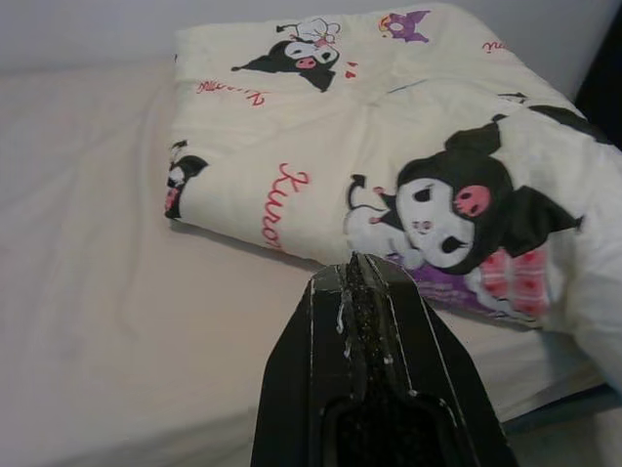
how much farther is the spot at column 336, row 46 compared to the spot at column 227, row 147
18.0 cm
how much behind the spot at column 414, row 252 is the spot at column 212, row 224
10.7 cm
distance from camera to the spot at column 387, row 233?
38.2 cm
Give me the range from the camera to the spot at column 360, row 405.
6.2 cm
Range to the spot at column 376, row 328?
7.1 cm
